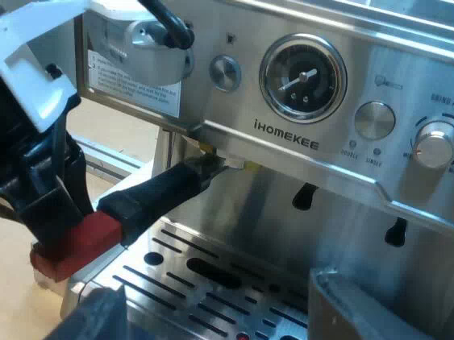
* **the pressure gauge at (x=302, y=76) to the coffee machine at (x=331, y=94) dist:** 2 centimetres
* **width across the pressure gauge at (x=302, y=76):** 5 centimetres
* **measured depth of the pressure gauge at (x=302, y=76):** 26 centimetres
